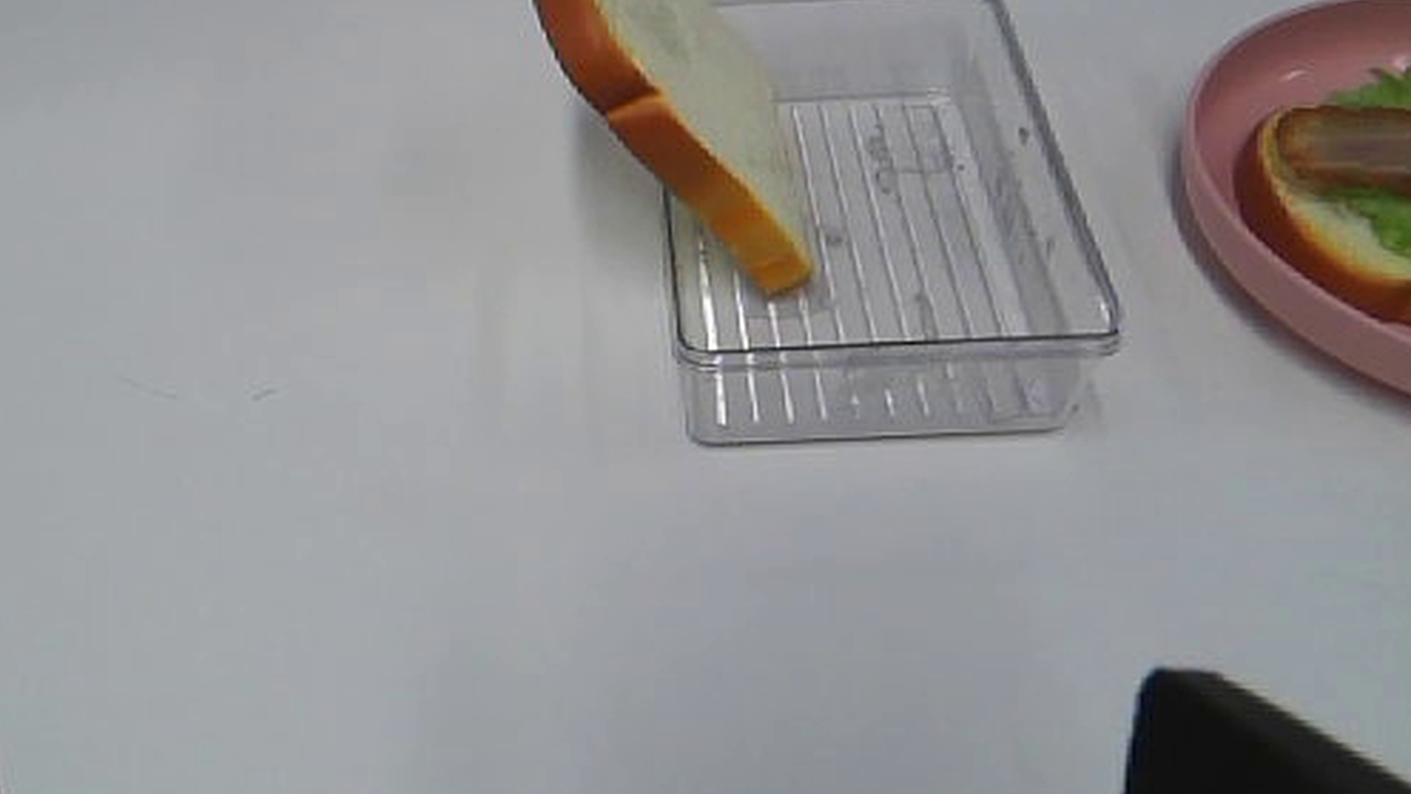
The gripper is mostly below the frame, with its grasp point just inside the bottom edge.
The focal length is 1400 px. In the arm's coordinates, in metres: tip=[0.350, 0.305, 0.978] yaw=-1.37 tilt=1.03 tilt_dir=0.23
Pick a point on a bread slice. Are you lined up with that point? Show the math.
Bread slice: at (635, 29)
Where the gripper would land if it went straight down: below the image
Offset right in the image ≈ 0.021 m
Offset up in the image ≈ 0.311 m
Image right, in the arm's axes = (cos(yaw), sin(yaw)) = (cos(-1.37), sin(-1.37)) = (0.199, -0.980)
Image up, in the arm's axes = (-sin(yaw), cos(yaw)) = (0.980, 0.199)
Move = offset right * image right + offset up * image up = 0.021 * (0.199, -0.980) + 0.311 * (0.980, 0.199) = (0.309, 0.041) m
Goal = tip + move = (0.350, 0.305) + (0.309, 0.041) = (0.659, 0.346) m
Length of the move = sqrt(0.309^2 + 0.041^2) = 0.312 m
Lined up (within 0.02 m)? 0.312 >= 0.02, so no
